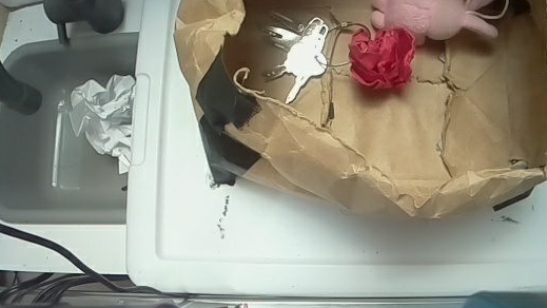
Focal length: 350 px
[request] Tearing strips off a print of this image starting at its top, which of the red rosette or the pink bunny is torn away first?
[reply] The pink bunny
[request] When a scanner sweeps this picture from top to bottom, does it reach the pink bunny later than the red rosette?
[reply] No
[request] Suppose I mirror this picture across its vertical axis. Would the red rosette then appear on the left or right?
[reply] Left
